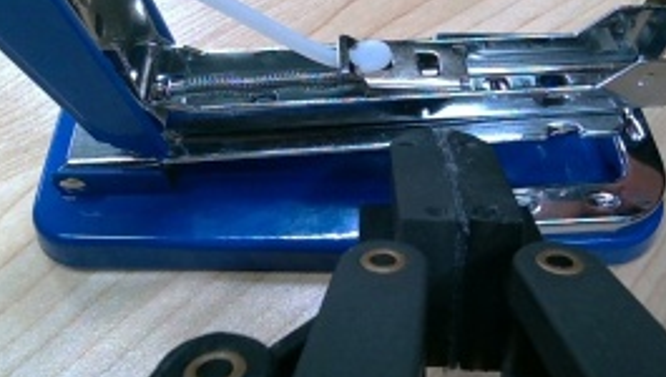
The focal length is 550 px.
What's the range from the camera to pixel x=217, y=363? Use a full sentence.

In this image, the depth of pixel x=217, y=363 is roughly 0.059m.

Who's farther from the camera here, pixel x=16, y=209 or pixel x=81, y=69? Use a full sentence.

Given pixel x=16, y=209 and pixel x=81, y=69, the farther one from the lens is pixel x=16, y=209.

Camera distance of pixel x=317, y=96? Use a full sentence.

In camera coordinates, pixel x=317, y=96 has a depth of 0.098m.

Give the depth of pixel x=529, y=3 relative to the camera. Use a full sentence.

From the lens, pixel x=529, y=3 is about 0.165m away.

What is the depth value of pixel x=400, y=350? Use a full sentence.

The distance from the camera to pixel x=400, y=350 is 0.054m.

